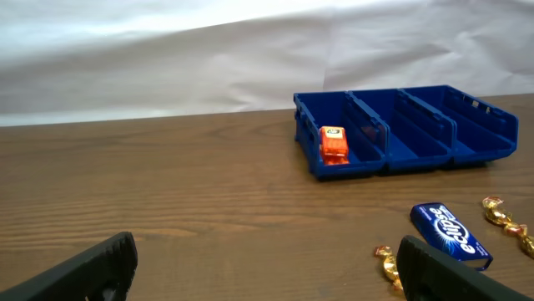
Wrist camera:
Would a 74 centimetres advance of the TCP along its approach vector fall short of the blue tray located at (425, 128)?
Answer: no
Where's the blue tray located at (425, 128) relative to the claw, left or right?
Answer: right
